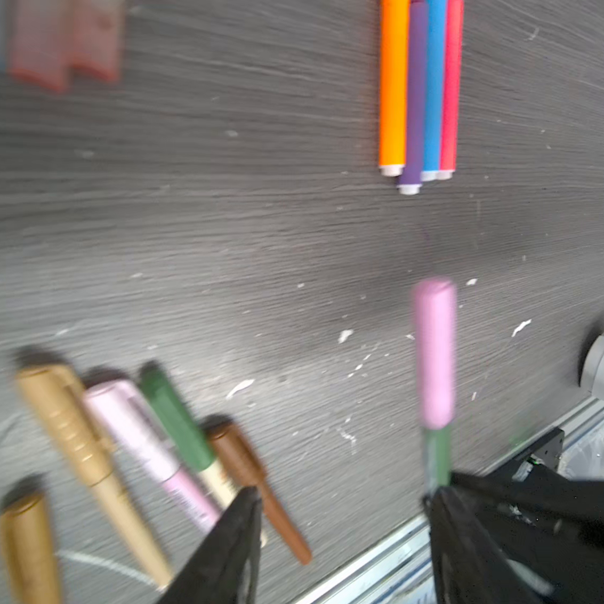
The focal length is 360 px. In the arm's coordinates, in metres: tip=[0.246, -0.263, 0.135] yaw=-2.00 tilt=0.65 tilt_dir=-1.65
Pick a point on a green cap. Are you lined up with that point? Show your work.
Green cap: at (157, 389)
Spot straight below the gripper: (203, 357)
Error right in the image ≈ -0.025 m
Error up in the image ≈ -0.006 m
Image right, in the arm's axes = (cos(yaw), sin(yaw)) = (cos(-2.00), sin(-2.00)) = (-0.416, -0.909)
Image up, in the arm's axes = (-sin(yaw), cos(yaw)) = (0.909, -0.416)
Move = error right × image right + error up × image up = -0.025 × (-0.416, -0.909) + (-0.006) × (0.909, -0.416) = (0.005, 0.025) m
Goal = tip + move = (0.246, -0.263) + (0.005, 0.025) = (0.251, -0.238) m
Length of the move = √(0.005² + 0.025²) = 0.025 m
Lined up (within 0.02 m)? 0.025 ≥ 0.02, so no
